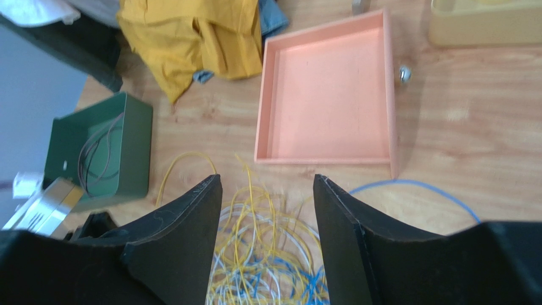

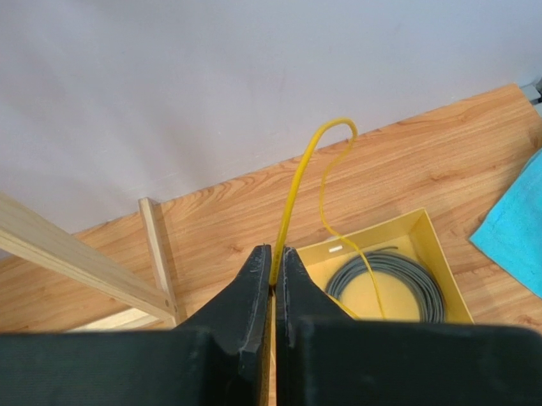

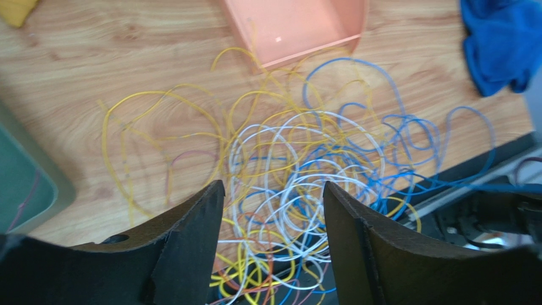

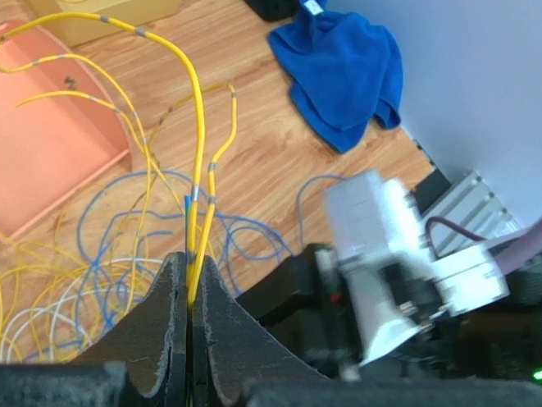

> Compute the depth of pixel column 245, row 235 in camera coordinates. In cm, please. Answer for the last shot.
About 61.1 cm.
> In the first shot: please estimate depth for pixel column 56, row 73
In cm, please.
About 64.0 cm.
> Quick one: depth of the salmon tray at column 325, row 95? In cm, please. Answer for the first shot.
About 36.3 cm.
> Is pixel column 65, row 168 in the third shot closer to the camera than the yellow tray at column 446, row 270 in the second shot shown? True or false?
True.
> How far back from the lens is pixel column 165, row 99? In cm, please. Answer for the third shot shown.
About 29.9 cm.
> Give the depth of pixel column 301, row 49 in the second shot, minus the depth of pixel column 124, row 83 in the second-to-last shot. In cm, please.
7.4 cm.
